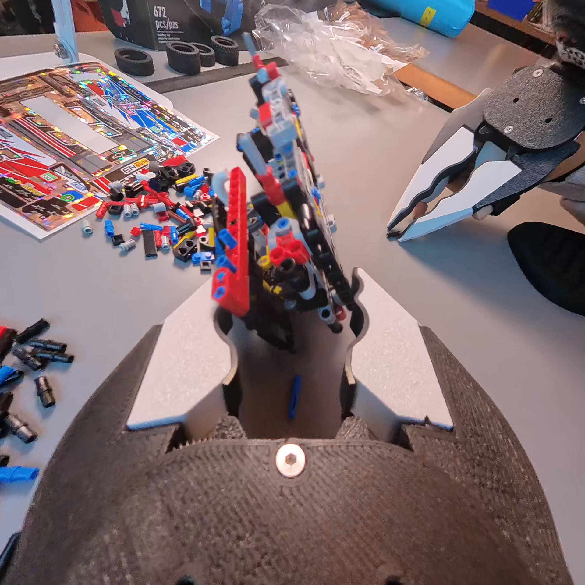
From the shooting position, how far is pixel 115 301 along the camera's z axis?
0.16 meters

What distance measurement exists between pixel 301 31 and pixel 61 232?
43.7 centimetres

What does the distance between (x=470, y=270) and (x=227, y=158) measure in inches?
11.26

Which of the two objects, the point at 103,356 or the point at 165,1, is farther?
the point at 165,1

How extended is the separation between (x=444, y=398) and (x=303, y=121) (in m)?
0.40

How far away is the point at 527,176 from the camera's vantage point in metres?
0.20

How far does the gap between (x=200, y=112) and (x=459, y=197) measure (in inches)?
12.11

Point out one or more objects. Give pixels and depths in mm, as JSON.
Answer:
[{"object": "shiny sticker sheet", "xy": [79, 142], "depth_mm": 221}, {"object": "grey table", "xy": [451, 305], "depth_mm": 226}, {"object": "blue pin", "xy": [294, 397], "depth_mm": 149}, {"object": "half-built lego model", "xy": [278, 189], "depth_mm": 99}]

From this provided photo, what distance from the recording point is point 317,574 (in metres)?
0.04

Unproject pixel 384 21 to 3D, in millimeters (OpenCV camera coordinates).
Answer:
(259, -757, 687)

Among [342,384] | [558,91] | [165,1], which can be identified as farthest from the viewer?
[165,1]

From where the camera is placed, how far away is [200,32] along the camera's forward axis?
1.244 feet

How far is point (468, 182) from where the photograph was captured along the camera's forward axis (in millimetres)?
216

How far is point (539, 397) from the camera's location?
0.638 ft

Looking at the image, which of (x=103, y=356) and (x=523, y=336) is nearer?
(x=103, y=356)

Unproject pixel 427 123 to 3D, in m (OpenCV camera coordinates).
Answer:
(0.248, -0.312, 0.452)

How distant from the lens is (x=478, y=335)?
214 millimetres

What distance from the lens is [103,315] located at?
0.15 metres
